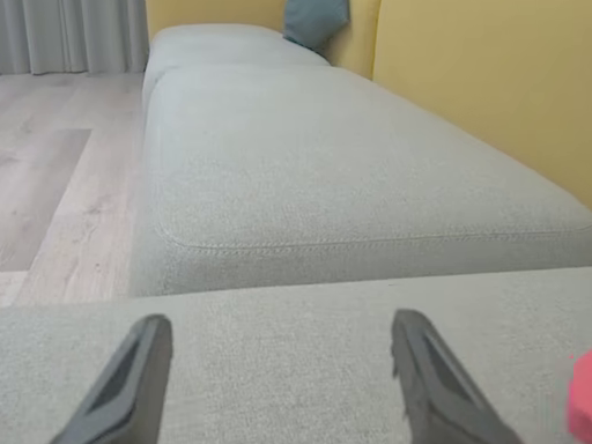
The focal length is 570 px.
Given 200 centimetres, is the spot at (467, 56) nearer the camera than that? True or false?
true
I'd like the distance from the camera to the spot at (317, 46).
about 196.5 centimetres
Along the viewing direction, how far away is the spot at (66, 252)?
about 126.4 centimetres
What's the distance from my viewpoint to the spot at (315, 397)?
about 29.5 centimetres
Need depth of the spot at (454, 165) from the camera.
about 75.8 centimetres
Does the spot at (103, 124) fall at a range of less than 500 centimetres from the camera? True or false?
true
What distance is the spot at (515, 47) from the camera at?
about 94.9 centimetres
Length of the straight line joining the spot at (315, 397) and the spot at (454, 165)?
about 53.0 centimetres
